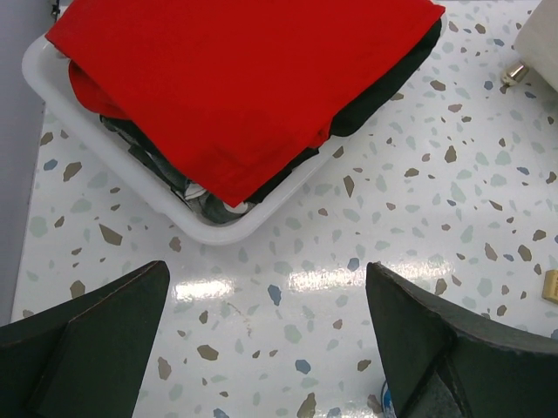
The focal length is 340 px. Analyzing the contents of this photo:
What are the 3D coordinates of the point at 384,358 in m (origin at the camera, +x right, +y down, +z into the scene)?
(0.036, 0.053, 0.122)

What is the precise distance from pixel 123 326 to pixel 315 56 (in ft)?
0.75

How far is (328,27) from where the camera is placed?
0.910 feet

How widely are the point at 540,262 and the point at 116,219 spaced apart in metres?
0.47

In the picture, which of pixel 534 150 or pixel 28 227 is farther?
pixel 534 150

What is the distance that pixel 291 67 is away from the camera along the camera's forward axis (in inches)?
9.70

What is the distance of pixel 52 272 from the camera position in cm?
33.9

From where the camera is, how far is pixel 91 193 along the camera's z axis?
14.49 inches

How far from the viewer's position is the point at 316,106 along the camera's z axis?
0.775ft

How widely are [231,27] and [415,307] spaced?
24.3 centimetres

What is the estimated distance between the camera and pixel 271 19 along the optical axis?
268 millimetres

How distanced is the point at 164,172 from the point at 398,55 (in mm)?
225

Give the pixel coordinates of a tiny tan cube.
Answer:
(549, 286)

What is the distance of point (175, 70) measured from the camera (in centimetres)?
23.2

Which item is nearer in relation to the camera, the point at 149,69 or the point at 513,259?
the point at 149,69

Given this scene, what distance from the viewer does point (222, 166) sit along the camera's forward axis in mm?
235

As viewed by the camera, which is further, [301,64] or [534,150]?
[534,150]

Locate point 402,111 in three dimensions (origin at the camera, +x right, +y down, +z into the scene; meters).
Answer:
(0.149, -0.126, 0.428)
